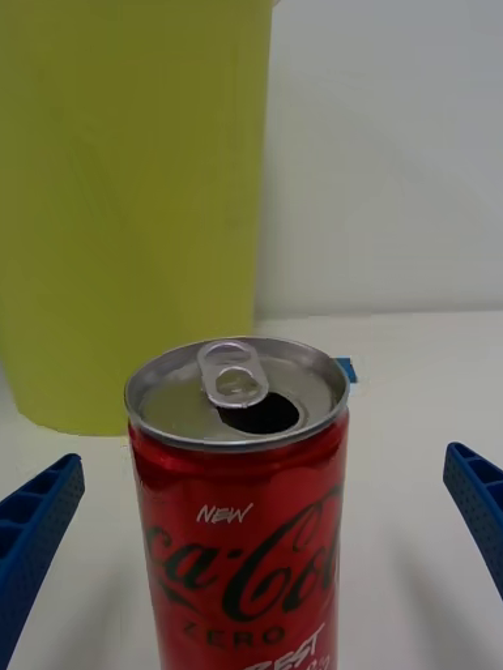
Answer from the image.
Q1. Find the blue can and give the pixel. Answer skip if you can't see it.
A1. skip

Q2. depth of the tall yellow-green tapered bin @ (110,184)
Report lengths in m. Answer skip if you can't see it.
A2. Close to 0.229 meters.

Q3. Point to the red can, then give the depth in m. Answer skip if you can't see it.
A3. (242,536), 0.106 meters

